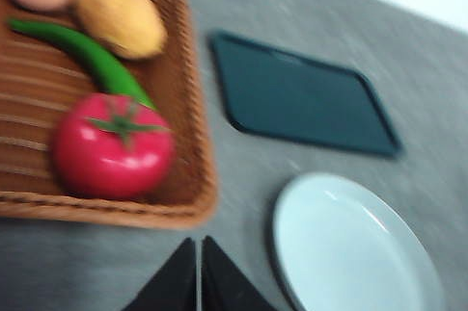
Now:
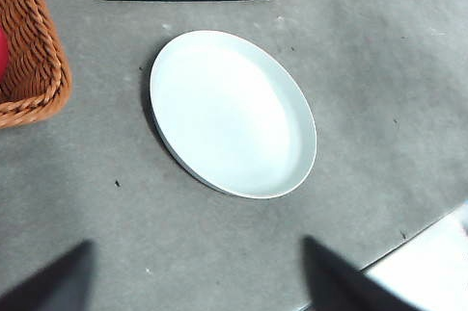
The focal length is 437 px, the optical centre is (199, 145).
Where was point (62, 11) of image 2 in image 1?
hidden
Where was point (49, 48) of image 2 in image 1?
[206, 165]
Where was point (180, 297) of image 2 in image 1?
out of view
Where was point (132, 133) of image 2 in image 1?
[252, 262]
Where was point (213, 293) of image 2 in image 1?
out of view
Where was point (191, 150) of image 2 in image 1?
[308, 295]
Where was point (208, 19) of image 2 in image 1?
[334, 167]
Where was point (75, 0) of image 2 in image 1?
[219, 128]
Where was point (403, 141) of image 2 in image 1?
out of view
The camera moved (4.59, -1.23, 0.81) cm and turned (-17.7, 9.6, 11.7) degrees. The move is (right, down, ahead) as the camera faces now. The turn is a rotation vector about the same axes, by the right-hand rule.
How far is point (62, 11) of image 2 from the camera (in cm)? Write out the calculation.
Same point in image 1: hidden, so can't triangulate
Estimated depth ≈ 40.1 cm
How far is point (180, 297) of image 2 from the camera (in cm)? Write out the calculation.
Same point in image 1: out of view, so can't triangulate
Estimated depth ≈ 33.1 cm
